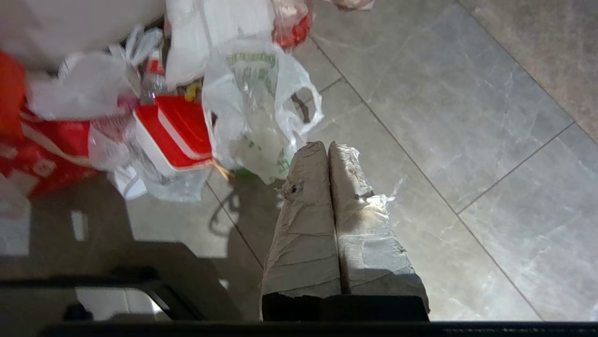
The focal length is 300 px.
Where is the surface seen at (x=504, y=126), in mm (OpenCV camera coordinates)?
(487, -104, 712)

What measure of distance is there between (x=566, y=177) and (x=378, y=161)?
44.1 centimetres

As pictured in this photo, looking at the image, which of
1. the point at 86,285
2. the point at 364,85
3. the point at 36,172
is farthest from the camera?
the point at 364,85

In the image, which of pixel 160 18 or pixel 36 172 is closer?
pixel 36 172

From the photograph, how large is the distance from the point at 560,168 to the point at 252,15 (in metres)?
0.781

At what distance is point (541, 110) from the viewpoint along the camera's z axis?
722 millimetres

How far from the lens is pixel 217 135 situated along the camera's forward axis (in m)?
0.547

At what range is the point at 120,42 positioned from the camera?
728 mm

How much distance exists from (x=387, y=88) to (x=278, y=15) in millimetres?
305

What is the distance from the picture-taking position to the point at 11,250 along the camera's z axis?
0.667m

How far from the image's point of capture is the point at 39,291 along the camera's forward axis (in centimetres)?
40.2

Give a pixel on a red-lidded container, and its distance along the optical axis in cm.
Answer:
[175,131], 62.1 cm

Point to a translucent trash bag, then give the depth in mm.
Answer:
[258, 102], 468 mm

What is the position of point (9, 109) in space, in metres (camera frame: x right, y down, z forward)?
(-0.466, -0.096, 0.476)

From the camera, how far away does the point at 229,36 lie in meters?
0.617

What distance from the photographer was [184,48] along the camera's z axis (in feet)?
2.119

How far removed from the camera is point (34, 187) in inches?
23.37

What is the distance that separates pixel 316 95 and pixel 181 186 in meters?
0.341
